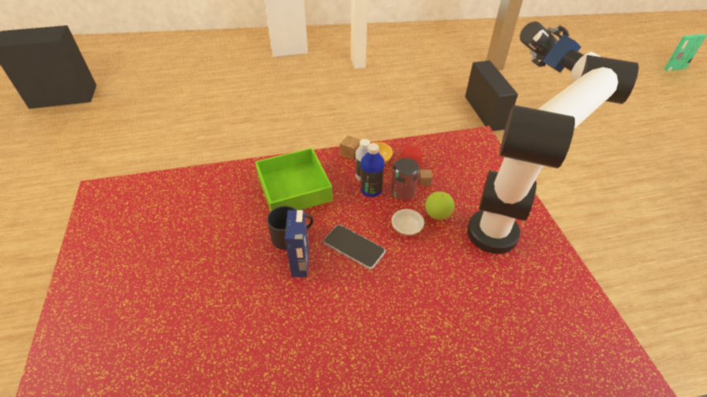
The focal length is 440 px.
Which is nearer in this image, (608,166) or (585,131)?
(608,166)

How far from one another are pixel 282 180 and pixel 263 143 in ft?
4.080

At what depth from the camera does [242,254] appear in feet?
3.796

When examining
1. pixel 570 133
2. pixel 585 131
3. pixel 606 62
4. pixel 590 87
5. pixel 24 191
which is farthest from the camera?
pixel 585 131

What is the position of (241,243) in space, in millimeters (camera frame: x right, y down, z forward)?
(-303, 121, 1184)

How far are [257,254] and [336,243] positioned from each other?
21.1 cm

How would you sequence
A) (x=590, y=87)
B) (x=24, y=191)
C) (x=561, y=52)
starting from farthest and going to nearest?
(x=24, y=191)
(x=561, y=52)
(x=590, y=87)

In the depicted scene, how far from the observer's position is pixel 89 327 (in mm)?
1014

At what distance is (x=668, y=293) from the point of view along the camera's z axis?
185.9cm

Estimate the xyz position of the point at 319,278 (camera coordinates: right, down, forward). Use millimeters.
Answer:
(-87, 203, 1108)

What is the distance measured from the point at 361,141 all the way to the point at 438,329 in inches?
22.25

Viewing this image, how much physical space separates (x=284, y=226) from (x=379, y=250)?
274mm

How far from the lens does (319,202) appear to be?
4.188 feet

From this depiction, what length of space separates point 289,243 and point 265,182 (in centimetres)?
38.8

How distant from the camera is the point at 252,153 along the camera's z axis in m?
2.461

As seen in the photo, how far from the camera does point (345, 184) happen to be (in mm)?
1339

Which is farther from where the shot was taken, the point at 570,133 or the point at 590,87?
the point at 590,87

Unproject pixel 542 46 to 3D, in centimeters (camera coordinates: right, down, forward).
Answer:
(52.7, -42.6, 121.8)

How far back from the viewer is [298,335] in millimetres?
1002

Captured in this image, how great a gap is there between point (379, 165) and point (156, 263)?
0.649 meters

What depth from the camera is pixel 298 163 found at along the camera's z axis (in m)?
1.386

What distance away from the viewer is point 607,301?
1068 millimetres
